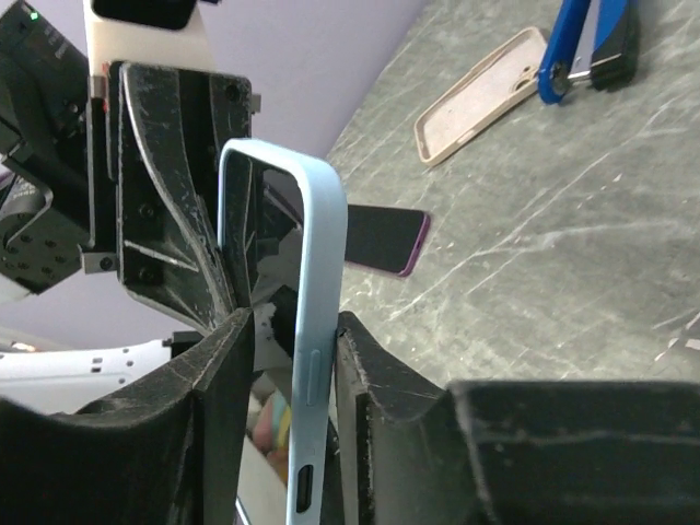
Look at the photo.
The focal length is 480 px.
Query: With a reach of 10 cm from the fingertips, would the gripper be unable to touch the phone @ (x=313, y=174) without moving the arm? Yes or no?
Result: No
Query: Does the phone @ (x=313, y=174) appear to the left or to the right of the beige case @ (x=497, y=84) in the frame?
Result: left
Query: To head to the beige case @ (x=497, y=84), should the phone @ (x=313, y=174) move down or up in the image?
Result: up
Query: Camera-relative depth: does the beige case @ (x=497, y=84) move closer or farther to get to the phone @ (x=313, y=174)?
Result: closer
